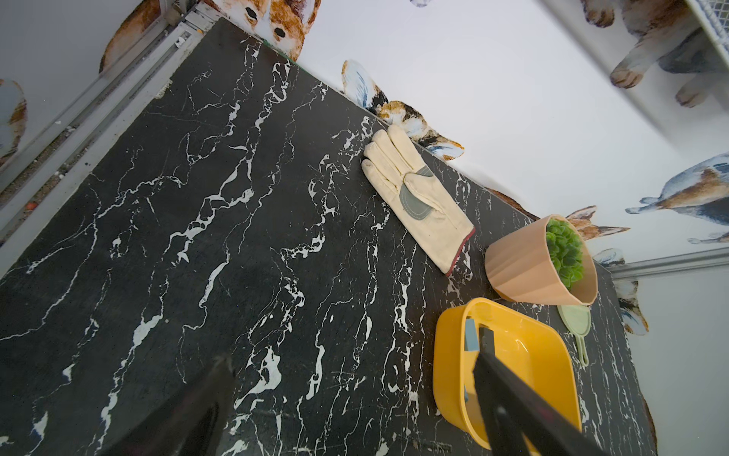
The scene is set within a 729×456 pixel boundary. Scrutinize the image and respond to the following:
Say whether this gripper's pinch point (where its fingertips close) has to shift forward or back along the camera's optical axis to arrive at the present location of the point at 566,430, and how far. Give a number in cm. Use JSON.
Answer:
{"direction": "back", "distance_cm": 3.4}

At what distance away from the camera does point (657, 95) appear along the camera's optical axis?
1.235ft

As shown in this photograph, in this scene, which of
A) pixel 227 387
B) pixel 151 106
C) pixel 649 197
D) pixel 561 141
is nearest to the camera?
pixel 227 387

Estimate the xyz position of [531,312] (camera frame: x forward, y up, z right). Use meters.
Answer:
(0.508, -0.168, 0.349)

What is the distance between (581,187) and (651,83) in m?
0.224

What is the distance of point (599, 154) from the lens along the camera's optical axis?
18.77 inches

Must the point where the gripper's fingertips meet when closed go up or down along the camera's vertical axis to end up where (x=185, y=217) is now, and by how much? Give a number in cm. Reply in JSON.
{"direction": "up", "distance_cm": 5.6}

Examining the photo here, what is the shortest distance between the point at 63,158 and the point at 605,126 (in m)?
0.751

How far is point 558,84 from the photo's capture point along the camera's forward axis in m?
0.394

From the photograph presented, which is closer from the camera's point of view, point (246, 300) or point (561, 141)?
point (246, 300)

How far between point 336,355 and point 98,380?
21.6 cm

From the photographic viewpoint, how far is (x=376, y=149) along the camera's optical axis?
16.83 inches

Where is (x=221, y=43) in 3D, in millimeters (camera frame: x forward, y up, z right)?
(372, 246, -198)

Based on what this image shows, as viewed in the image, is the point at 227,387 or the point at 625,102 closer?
the point at 227,387

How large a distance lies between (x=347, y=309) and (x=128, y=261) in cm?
23.7

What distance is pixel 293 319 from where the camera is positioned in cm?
29.9

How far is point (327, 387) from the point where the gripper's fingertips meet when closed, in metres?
0.237

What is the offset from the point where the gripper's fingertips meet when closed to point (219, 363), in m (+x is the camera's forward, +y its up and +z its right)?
(-0.012, 0.007, -0.045)

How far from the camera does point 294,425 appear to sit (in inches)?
10.49

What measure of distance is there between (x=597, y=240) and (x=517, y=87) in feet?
1.751

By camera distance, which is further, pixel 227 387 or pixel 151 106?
pixel 151 106

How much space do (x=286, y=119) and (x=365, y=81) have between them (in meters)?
0.171

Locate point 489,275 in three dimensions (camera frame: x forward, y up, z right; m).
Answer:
(0.468, -0.091, 0.244)

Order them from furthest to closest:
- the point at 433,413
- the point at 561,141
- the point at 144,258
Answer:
1. the point at 561,141
2. the point at 433,413
3. the point at 144,258

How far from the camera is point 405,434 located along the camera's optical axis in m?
0.317

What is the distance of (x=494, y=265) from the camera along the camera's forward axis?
1.503ft

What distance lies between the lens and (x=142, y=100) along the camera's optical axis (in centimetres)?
30.3
